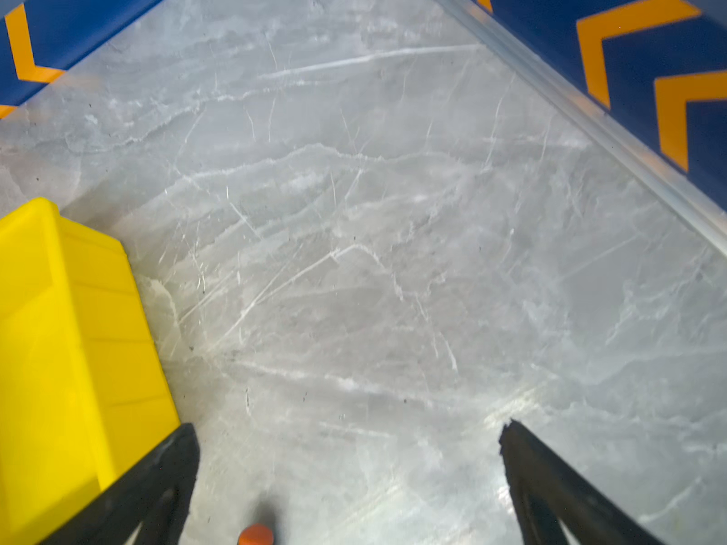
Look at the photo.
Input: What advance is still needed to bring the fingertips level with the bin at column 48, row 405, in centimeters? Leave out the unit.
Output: 13.1
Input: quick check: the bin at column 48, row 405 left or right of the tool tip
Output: left
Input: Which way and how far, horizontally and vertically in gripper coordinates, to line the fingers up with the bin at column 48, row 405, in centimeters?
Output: left by 26.6 and down by 14.0
